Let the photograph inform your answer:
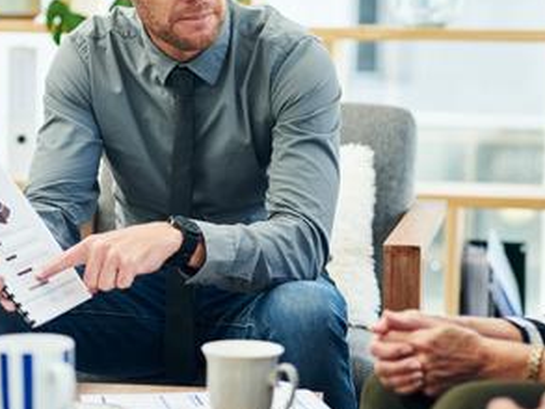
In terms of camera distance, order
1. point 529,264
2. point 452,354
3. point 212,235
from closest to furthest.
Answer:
point 452,354, point 212,235, point 529,264

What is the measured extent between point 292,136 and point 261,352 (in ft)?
2.64

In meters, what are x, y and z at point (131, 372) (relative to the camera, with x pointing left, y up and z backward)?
(0.23, -0.27, -2.34)

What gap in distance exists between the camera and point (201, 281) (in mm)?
2136

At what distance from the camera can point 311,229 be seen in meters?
2.26

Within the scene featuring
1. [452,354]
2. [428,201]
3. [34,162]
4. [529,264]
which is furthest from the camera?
[529,264]

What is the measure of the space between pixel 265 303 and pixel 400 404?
0.42m

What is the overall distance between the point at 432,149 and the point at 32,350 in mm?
3772

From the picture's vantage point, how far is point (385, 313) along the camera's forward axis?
185 cm

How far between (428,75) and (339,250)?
253 centimetres

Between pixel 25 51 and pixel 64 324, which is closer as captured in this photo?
pixel 64 324

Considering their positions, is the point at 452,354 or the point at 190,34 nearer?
the point at 452,354

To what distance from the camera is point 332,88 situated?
241 centimetres

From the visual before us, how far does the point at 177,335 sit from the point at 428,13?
1815 mm

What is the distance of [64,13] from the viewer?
357 cm

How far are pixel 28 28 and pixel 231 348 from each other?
2.46 m

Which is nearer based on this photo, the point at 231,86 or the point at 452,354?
the point at 452,354

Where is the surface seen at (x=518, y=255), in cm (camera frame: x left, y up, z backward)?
(-59, -12, -354)

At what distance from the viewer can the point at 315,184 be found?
90.5 inches

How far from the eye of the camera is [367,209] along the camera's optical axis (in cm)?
276

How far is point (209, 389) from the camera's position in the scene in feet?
5.23

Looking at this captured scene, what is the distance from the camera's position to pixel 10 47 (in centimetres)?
409

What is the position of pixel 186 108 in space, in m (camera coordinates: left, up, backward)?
(0.14, 0.16, -2.42)
